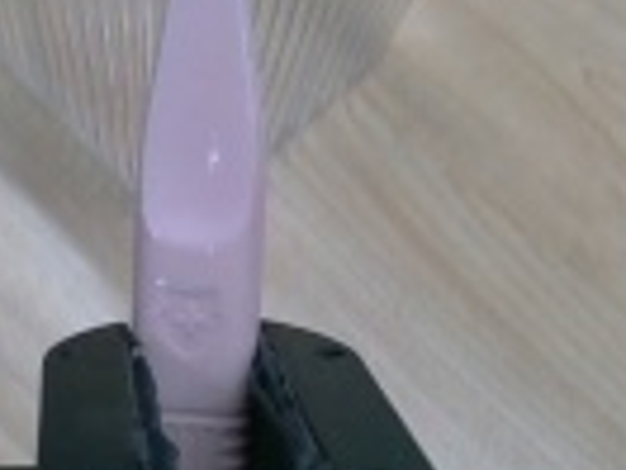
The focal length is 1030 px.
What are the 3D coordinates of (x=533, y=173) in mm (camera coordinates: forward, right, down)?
(279, 53, -15)

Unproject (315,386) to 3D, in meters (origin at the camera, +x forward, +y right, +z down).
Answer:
(0.091, 0.000, 0.013)

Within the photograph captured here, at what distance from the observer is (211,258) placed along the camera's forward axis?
3.69 inches

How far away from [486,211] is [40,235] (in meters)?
0.11

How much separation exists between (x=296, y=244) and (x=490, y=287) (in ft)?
0.16

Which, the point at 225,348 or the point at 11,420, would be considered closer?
the point at 225,348

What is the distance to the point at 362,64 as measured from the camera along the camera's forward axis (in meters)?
0.27

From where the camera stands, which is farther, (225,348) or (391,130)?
(391,130)

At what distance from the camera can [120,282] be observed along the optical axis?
249 millimetres

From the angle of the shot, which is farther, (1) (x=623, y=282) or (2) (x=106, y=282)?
(1) (x=623, y=282)

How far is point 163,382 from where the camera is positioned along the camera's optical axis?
0.310 ft

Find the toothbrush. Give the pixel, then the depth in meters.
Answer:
[201,140], 0.095 meters

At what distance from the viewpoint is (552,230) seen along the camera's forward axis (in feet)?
0.90

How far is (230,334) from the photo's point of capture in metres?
0.10

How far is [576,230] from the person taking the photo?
27.4 cm

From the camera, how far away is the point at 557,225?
0.897ft

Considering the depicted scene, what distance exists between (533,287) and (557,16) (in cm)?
7.8

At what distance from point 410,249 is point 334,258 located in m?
0.02
